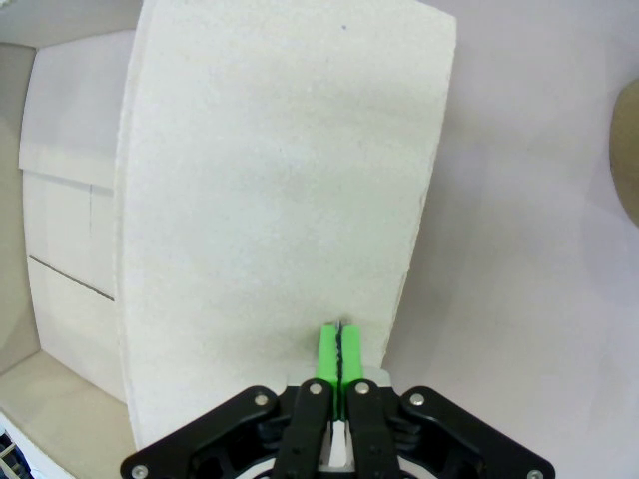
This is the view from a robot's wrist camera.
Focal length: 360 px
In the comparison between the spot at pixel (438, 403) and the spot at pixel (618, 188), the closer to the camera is the spot at pixel (438, 403).
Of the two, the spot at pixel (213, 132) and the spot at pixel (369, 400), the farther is the spot at pixel (213, 132).
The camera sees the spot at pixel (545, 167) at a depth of 176 mm.
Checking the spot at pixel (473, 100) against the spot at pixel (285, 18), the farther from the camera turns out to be the spot at pixel (473, 100).
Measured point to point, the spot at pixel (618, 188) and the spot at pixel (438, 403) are 183 mm apart.
